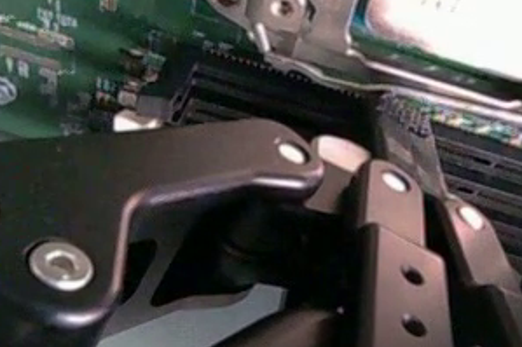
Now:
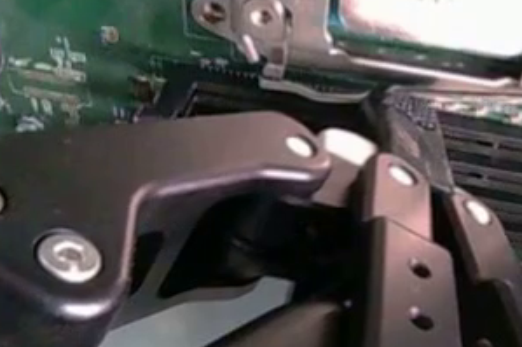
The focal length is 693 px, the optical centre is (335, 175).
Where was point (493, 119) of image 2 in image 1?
[492, 137]
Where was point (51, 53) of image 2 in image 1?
[38, 13]
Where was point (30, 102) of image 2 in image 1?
[5, 61]
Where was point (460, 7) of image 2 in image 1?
[488, 26]
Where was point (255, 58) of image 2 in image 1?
[265, 48]
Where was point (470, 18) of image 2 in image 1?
[496, 38]
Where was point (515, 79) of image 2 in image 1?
out of view
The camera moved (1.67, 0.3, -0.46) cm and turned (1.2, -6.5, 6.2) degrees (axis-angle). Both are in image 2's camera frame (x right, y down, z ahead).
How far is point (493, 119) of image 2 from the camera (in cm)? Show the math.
In image 1: (492, 137)
Lens distortion: small
Without the rotation = (492, 137) rotated by (-1.2, 6.5, -6.2) degrees = (572, 129)
Disparity in x = 572 - 493 = 79 px
Pixels from centre = 572 - 335 = 237 px
Depth = (focal length * move right - pixels from centre * move ahead) / disparity = (693 * 1.67 - 237 * (-0.46)) / 79 = (1157.31 - (-109.02)) / 79 = 1266.33 / 79 = 16.0 cm
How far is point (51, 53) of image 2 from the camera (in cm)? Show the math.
In image 1: (38, 13)
Lens distortion: small
Without the rotation = (38, 13) rotated by (-1.2, 6.5, -6.2) degrees = (114, 62)
Disparity in x = 114 - 51 = 63 px
Pixels from centre = 114 - 335 = -221 px
Depth = (focal length * move right - pixels from centre * move ahead) / disparity = (693 * 1.67 - (-221) * (-0.46)) / 63 = (1157.31 - 101.66) / 63 = 1055.65 / 63 = 16.8 cm
